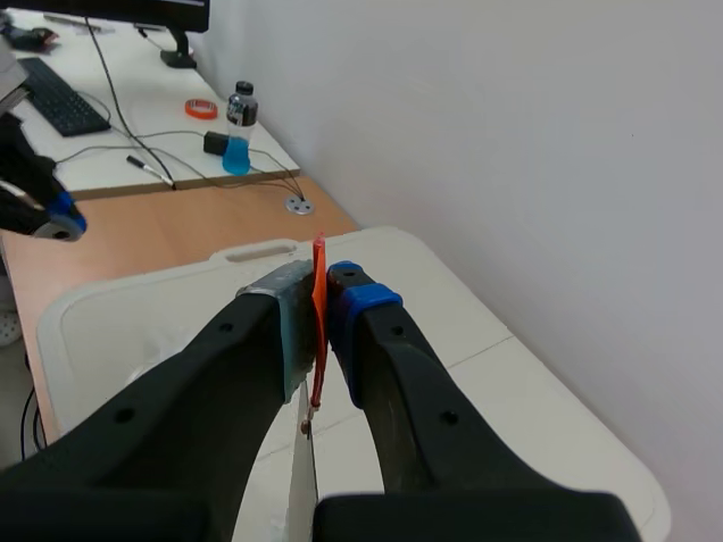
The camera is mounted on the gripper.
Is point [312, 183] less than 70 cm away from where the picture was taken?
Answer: no
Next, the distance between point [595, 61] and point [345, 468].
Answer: roughly 61.1 cm
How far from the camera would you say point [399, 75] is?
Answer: roughly 88.4 cm
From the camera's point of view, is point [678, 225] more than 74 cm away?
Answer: no
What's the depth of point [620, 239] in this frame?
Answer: roughly 62.6 cm
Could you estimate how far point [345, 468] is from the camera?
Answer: roughly 43.8 cm
